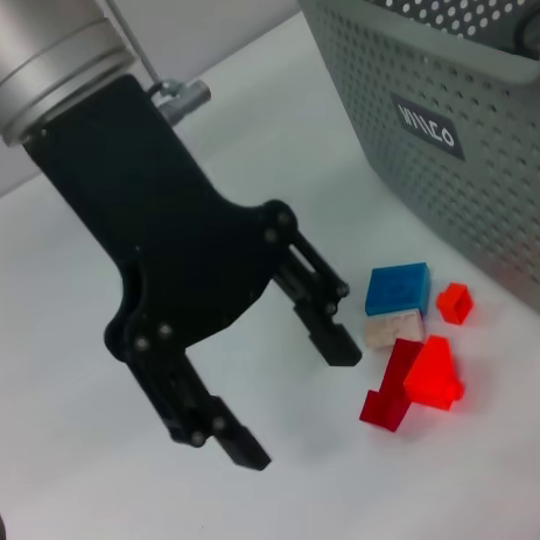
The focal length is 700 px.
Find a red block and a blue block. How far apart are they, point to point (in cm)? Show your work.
Red block: at (454, 303), depth ≈ 35.9 cm
Blue block: at (399, 288), depth ≈ 39.1 cm
Gap across the image ≈ 2.2 cm
Depth gap = 39.1 − 35.9 = 3.2 cm
Straight-line distance = √(gap across the image² + depth gap²) = √(2.2² + 3.2²) = 3.9 cm
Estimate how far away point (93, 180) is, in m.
0.235
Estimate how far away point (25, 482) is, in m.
0.425
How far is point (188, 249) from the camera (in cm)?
24.7
